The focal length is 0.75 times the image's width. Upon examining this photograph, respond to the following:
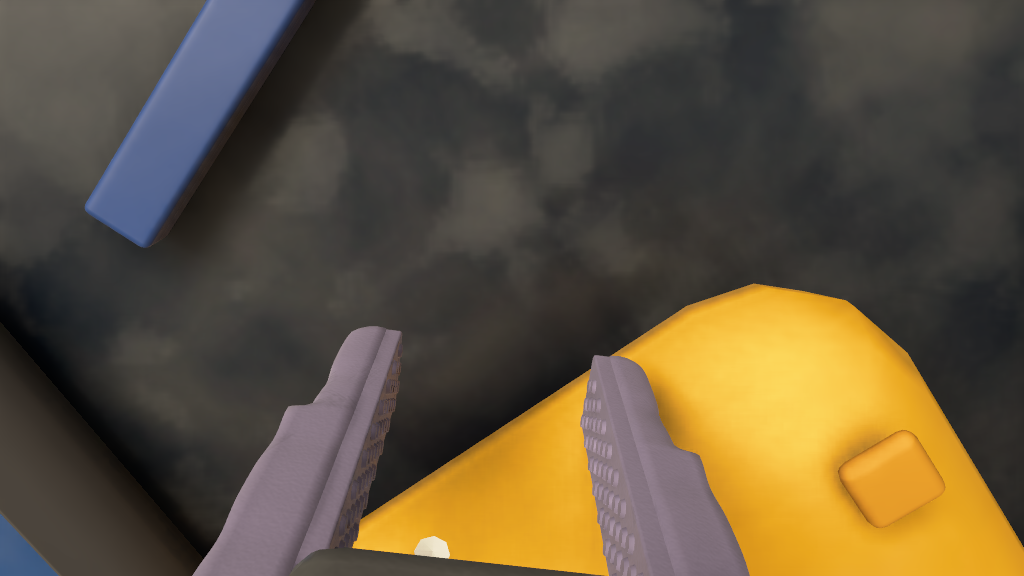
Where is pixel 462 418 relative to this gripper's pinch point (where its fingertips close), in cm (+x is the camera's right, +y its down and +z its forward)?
(-1.0, 1.9, 5.8)

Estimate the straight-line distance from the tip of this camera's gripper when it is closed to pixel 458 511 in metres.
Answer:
0.034

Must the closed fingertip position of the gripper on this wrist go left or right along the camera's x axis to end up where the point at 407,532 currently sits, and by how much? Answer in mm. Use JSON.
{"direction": "left", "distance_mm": 21}

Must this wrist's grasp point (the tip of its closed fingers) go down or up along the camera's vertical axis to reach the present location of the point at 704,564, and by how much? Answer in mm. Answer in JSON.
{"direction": "down", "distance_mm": 17}

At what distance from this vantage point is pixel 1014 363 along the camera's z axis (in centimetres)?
22.5

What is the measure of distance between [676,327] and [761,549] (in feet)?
0.167

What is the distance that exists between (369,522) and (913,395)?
13.2 cm

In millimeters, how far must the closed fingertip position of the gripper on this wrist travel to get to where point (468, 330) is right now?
51

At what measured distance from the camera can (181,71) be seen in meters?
0.180

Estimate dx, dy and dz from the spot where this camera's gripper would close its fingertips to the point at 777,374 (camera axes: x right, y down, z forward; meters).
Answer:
(0.058, -0.002, -0.011)

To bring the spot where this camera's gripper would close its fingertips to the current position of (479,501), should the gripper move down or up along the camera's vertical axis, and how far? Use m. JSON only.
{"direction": "down", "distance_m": 0.029}

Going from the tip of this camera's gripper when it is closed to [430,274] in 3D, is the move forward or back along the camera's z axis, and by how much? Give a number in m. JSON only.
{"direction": "forward", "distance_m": 0.044}

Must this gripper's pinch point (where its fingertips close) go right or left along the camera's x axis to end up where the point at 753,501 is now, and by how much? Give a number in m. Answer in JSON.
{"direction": "right", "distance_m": 0.051}

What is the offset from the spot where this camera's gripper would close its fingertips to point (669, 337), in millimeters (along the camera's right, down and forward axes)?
(40, -8, 9)

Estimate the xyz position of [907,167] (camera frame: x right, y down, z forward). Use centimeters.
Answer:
(10.6, -3.2, 20.6)

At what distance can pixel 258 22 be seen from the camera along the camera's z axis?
177 millimetres

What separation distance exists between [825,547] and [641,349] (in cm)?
5.6

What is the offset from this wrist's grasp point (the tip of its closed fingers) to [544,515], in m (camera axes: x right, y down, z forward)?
(0.011, 0.029, -0.003)

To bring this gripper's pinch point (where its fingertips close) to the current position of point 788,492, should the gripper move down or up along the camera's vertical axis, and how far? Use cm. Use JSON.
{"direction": "down", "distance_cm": 2.1}

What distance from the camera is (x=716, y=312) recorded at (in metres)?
0.175
